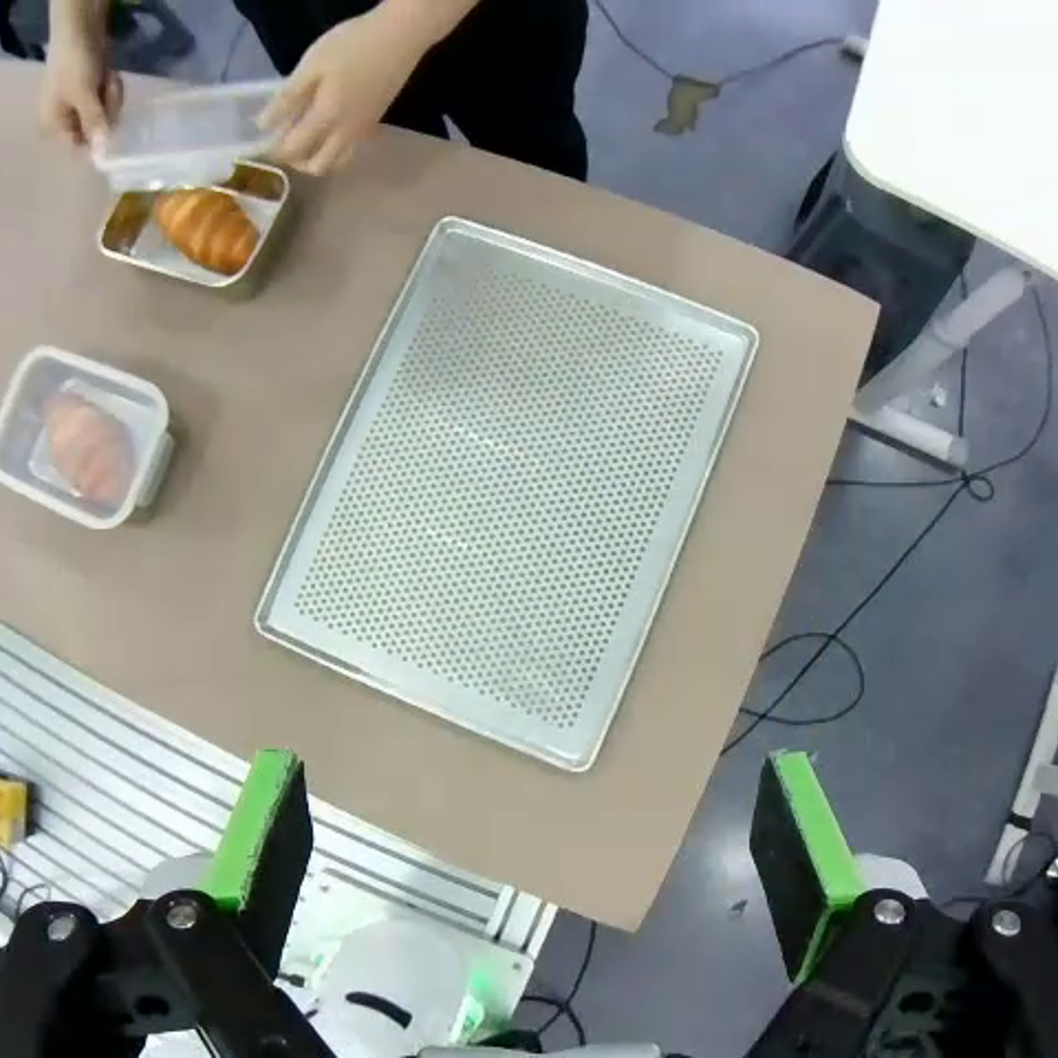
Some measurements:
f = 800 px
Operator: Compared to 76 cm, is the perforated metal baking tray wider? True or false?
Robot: false
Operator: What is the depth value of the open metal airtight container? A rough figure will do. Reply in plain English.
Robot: In camera coordinates, the open metal airtight container has a depth of 71 cm.
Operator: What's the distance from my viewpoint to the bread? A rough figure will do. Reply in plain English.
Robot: Measured from the camera, the bread is 66 cm away.
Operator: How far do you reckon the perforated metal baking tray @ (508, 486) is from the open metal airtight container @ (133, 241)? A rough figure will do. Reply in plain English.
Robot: The direct distance between the perforated metal baking tray and the open metal airtight container works out to 47 cm.
